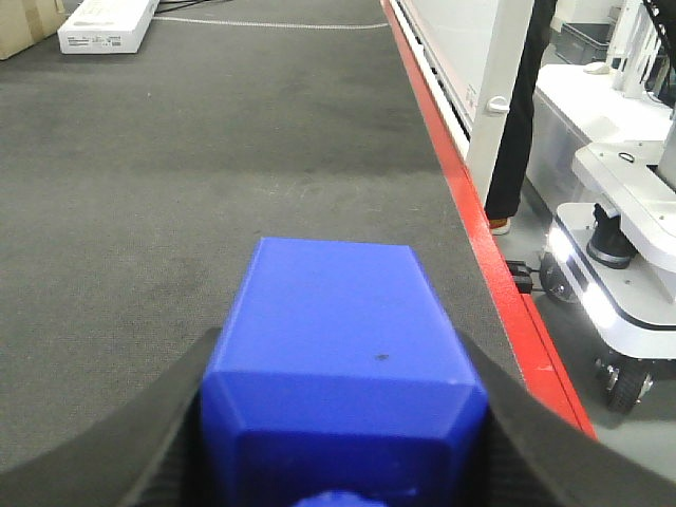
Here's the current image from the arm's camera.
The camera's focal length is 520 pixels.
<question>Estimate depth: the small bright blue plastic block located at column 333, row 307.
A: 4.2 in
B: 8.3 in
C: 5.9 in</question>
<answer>A</answer>
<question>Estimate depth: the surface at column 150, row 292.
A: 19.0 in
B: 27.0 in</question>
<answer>A</answer>
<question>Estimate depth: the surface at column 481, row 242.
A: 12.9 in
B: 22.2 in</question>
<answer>B</answer>
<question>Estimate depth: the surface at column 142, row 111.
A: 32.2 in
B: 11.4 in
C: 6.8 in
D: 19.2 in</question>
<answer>A</answer>
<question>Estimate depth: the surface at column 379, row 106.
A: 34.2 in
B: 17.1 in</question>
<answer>A</answer>
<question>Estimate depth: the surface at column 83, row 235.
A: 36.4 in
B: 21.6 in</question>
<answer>B</answer>
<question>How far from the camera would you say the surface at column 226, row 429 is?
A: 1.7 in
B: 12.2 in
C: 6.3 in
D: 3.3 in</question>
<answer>D</answer>
